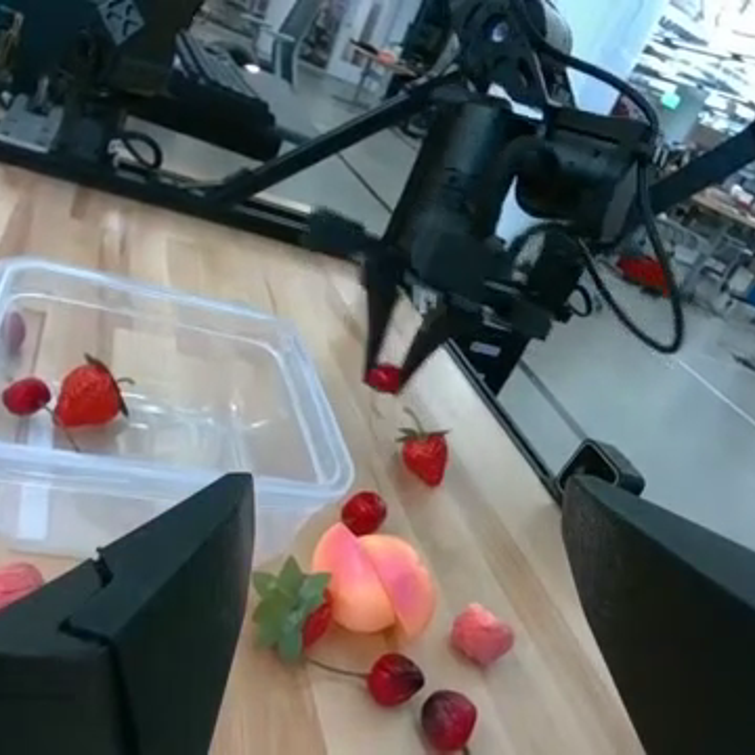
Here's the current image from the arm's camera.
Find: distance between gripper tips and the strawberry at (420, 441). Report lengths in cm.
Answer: 34.9
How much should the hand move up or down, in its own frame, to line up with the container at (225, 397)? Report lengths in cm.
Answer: down: 10.4
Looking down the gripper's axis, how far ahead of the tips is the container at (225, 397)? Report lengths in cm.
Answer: 31.4
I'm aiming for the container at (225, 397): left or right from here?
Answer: left
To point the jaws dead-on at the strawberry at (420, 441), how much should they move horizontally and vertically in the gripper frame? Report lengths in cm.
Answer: right: 3.6, then down: 13.7
